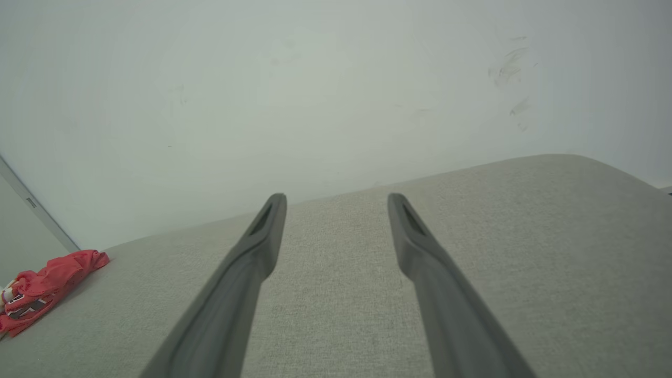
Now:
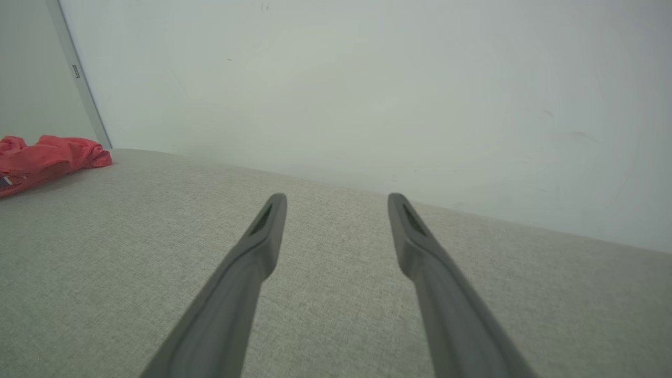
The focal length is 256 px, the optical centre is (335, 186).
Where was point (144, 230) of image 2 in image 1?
[167, 283]
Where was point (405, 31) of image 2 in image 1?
[288, 88]
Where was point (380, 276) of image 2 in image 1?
[314, 243]
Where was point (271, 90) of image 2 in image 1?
[211, 157]
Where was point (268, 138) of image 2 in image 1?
[223, 193]
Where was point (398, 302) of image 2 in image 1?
[323, 250]
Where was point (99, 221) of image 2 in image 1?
[132, 292]
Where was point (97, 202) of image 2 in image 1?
[121, 285]
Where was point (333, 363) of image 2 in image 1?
[295, 286]
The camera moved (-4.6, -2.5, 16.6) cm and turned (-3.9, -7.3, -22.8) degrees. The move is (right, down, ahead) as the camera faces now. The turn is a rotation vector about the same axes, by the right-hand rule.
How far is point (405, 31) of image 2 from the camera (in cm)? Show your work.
In image 1: (288, 88)
Lens distortion: small
With the camera's turn undone = (288, 88) rotated by (3.9, 7.3, 22.8) degrees = (365, 64)
Parallax in x = 365 - 405 = -40 px
Pixels from centre = 365 - 335 = 30 px
Depth = (focal length * move right - pixels from centre * move ahead) / parallax = (256 * (-4.6) - 30 * 16.6) / (-40) = (-1177.6 - 498) / (-40) = -1675.6 / (-40) = 41.9 cm
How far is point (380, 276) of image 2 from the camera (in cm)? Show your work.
In image 1: (314, 243)
Lens distortion: small
With the camera's turn undone = (314, 243) rotated by (3.9, 7.3, 22.8) degrees = (329, 219)
Parallax in y = 219 - 276 = -57 px
Pixels from centre = 219 - 186 = 33 px
Depth = (focal length * move down - pixels from centre * move ahead) / parallax = (256 * (-2.5) - 33 * 16.6) / (-57) = (-640 - 547.8) / (-57) = -1187.8 / (-57) = 20.8 cm
